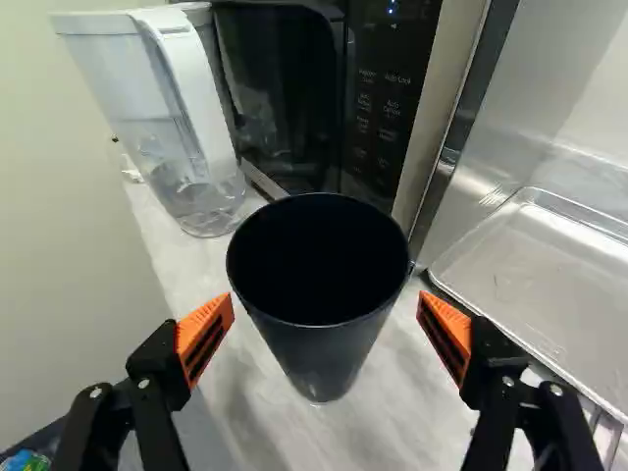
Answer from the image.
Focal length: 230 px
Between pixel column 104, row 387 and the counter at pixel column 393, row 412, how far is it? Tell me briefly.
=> Around 205 mm, point to point.
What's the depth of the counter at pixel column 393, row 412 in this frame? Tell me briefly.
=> It's 201 mm away.
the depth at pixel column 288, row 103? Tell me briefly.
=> Depth: 236 mm.
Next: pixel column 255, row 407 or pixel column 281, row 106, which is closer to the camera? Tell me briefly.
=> Looks like pixel column 255, row 407.
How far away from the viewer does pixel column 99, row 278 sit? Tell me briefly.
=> About 662 mm from the camera.
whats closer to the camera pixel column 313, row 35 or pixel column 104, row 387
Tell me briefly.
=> Pixel column 104, row 387.
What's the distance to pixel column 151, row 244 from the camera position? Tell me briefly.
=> 353 mm, roughly.
